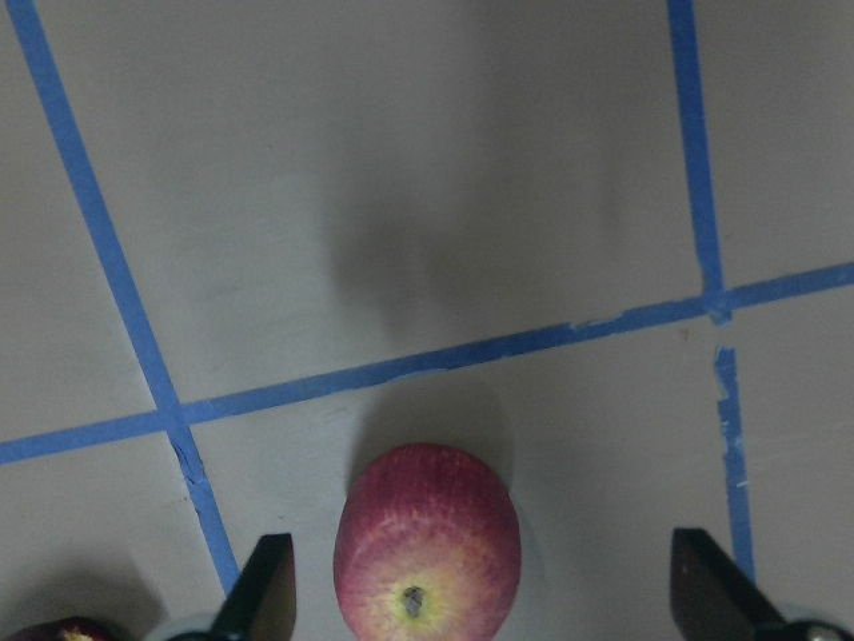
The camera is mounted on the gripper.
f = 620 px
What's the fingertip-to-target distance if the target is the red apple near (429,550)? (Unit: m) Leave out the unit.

0.065

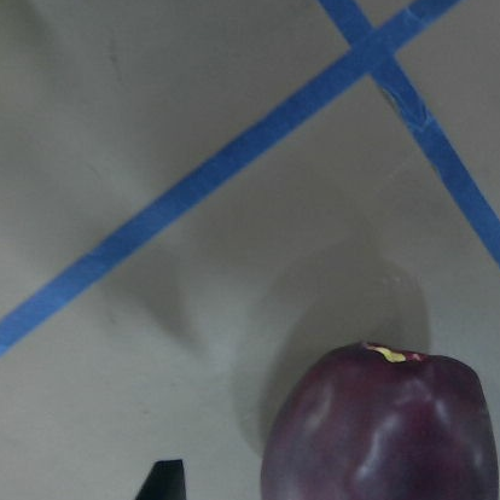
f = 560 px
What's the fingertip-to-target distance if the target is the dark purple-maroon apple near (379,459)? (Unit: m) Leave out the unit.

0.009

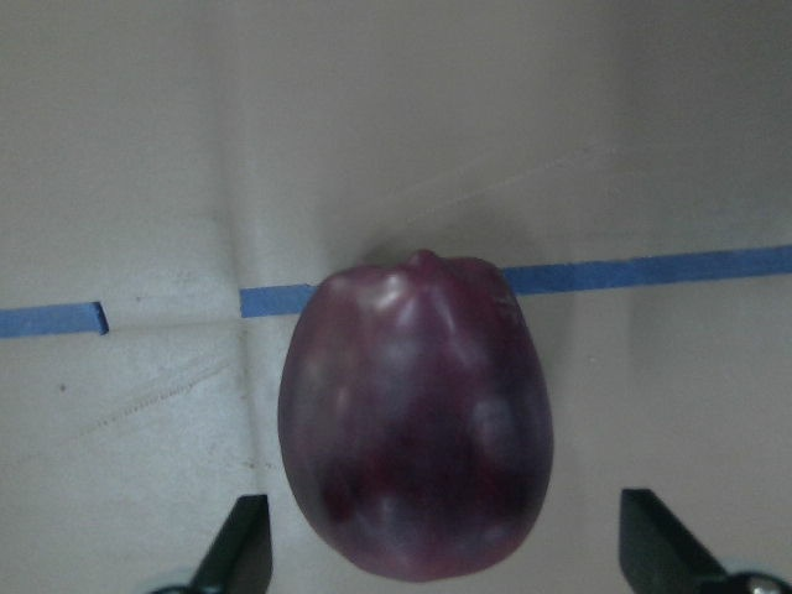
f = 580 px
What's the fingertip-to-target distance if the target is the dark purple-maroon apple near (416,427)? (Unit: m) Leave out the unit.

0.028

